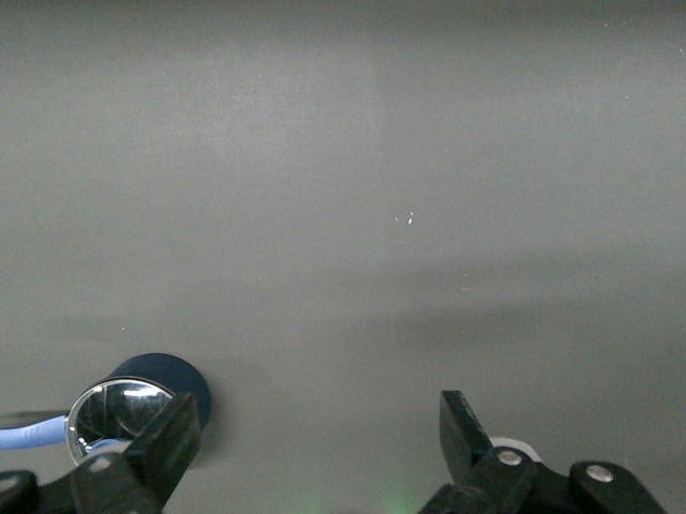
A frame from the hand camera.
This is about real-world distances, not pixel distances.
> Give me the direct distance from point (558, 421) to point (89, 350).
roughly 72.9cm
> Taking depth into account, what's the distance between point (625, 359) and point (256, 273)?
I get 56.5cm.
> depth from camera for point (558, 421)
About 64.4cm from the camera.
> Range to point (89, 350)?
The depth is 62.1cm.
> Estimate how far from the lens point (133, 326) is.
That's 61.2cm.
